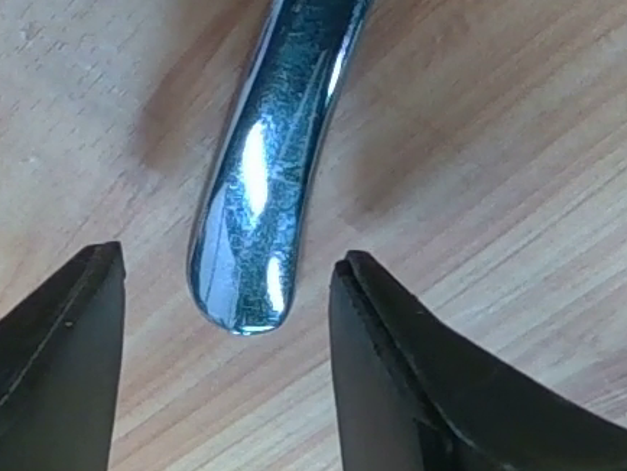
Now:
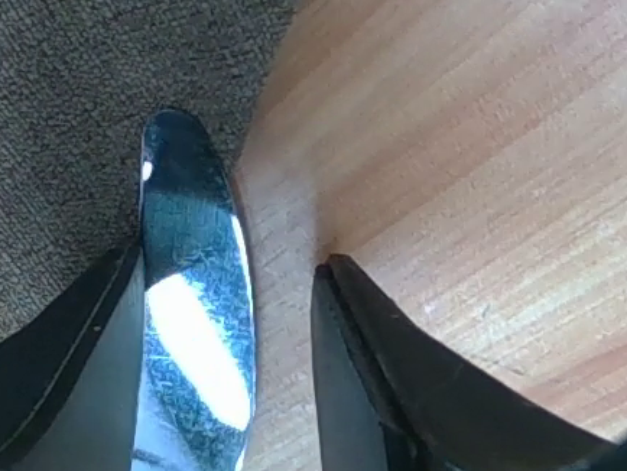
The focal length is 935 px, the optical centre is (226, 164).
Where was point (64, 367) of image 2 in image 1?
on the gripper
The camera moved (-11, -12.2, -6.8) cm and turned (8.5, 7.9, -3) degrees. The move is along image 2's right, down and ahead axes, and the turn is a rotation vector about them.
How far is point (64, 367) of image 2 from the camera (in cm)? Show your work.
Same point in image 1: it moves with the camera, so can't triangulate
Depth by eye: about 9.6 cm
